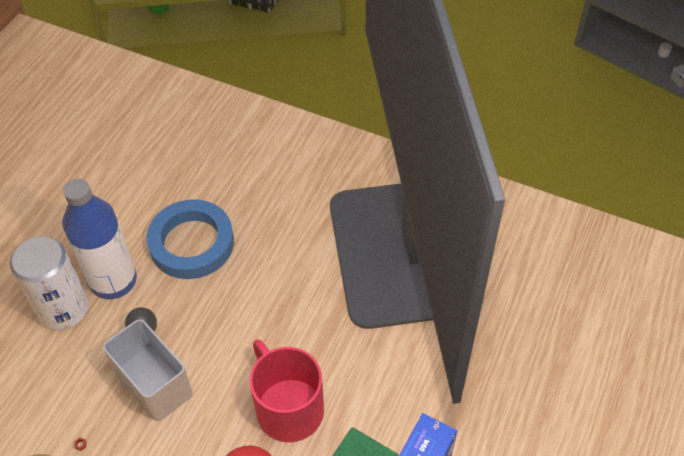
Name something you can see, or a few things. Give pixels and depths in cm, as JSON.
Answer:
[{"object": "bottle", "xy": [97, 241], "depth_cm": 108.8}]

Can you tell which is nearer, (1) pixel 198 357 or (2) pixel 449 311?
(2) pixel 449 311

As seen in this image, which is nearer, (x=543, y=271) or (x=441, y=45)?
(x=441, y=45)

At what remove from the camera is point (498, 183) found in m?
0.674

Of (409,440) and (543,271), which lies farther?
(543,271)

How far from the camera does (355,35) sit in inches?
100.89

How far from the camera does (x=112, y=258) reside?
3.699ft

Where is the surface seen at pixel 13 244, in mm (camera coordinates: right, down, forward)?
(-446, 22, 1244)

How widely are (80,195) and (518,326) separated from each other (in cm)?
56.0

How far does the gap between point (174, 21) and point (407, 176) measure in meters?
1.696

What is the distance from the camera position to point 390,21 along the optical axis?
1.038 meters

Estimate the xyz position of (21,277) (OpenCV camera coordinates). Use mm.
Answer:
(-376, 58, 1070)

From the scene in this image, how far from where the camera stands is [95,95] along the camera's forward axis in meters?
1.403

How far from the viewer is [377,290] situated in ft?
3.878

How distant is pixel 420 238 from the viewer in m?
1.027

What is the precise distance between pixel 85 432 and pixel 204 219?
32.6 cm

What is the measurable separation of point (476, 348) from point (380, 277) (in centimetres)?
15.4

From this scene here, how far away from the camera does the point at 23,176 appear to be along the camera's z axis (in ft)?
4.304
